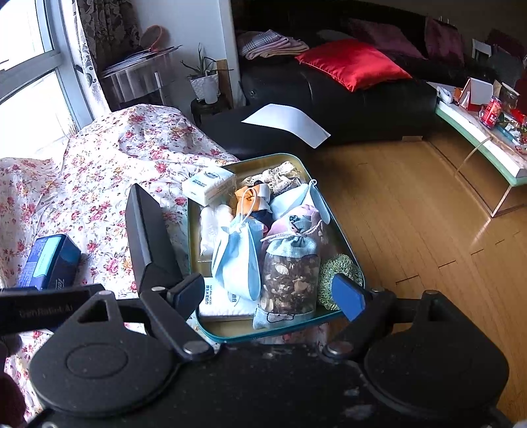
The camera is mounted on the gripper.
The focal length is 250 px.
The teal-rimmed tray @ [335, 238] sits 31.0 centimetres from the camera.
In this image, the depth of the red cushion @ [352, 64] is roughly 86.6 centimetres.
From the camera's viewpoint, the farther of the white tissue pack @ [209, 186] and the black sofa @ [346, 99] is the black sofa.
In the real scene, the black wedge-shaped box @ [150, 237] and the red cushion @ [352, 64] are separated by 103.1 centimetres, point to point.
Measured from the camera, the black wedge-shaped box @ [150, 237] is 27.2 centimetres away.
